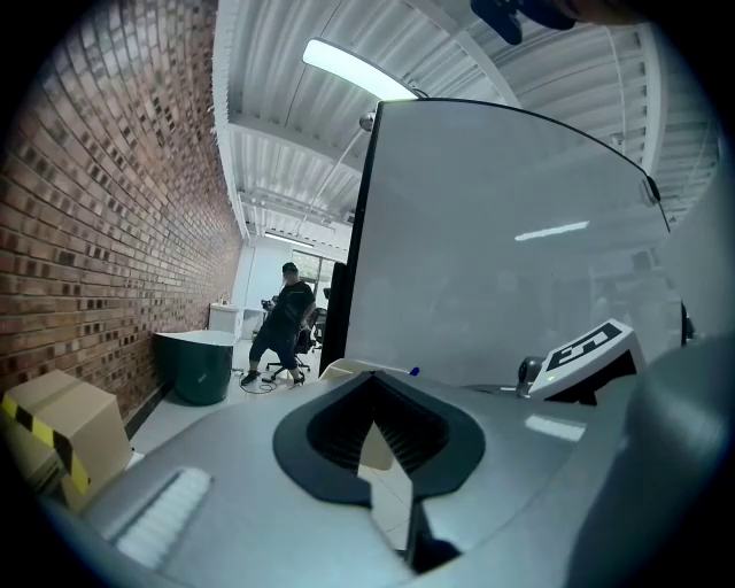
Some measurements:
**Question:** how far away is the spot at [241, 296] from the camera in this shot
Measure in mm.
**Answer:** 3514 mm.

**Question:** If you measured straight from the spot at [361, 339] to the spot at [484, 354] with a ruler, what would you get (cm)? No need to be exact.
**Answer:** 20 cm.

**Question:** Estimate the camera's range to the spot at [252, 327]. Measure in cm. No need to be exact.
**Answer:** 357 cm.

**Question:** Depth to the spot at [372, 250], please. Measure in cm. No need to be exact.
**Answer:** 31 cm.

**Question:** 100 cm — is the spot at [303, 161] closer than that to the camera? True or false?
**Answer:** False.

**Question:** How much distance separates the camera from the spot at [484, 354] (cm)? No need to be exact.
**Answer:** 24 cm.

